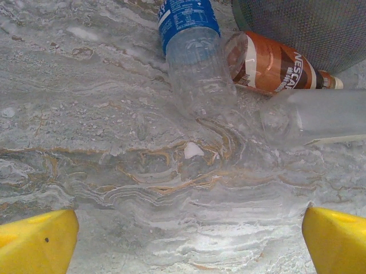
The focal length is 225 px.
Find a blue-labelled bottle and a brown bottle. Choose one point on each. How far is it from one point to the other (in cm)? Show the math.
Blue-labelled bottle: at (191, 51), depth ≈ 21.3 cm
Brown bottle: at (274, 66), depth ≈ 23.3 cm
Offset across the image ≈ 8.8 cm
Depth offset = 23.3 − 21.3 = 2.0 cm
Straight-line distance = √(offset across the image² + depth offset²) = √(8.8² + 2.0²) = 9.0 cm
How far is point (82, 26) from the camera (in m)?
0.25
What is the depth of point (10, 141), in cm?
19.9
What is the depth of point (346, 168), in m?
0.29
